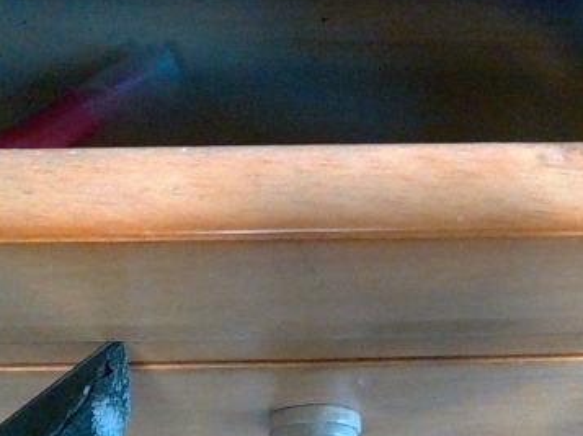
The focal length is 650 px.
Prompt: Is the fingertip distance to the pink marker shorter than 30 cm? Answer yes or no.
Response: yes

